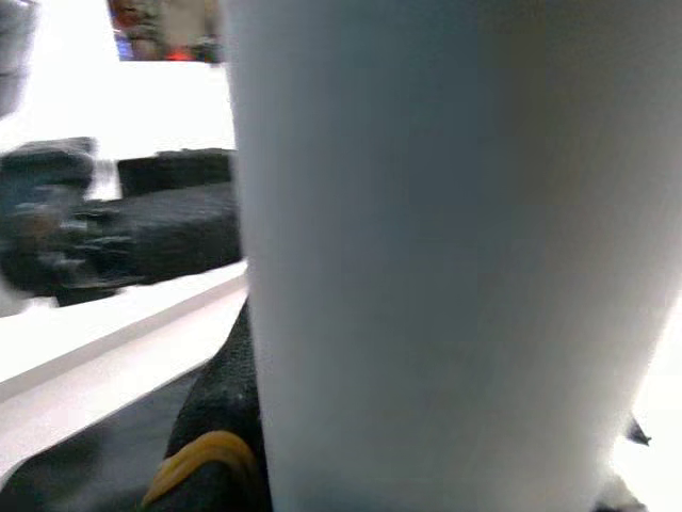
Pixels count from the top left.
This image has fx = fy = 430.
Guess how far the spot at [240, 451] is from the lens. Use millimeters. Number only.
60
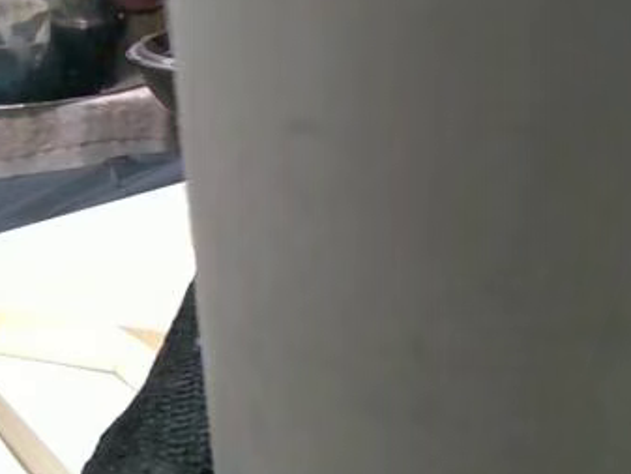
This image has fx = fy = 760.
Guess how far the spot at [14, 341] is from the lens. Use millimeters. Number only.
424
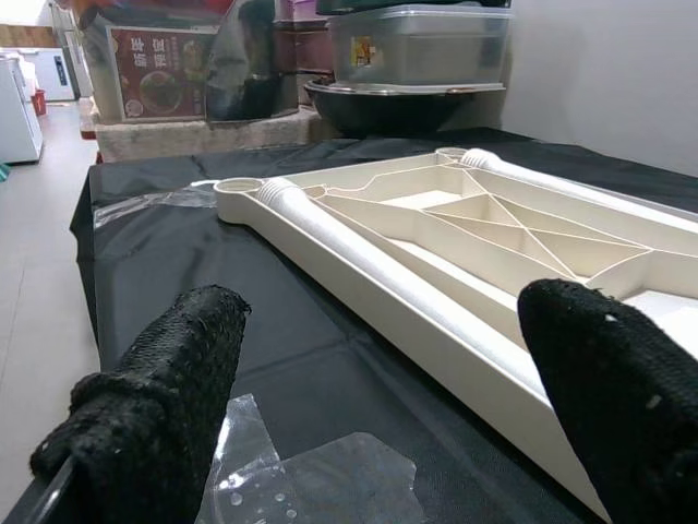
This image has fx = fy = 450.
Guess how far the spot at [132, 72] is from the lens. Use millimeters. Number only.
953
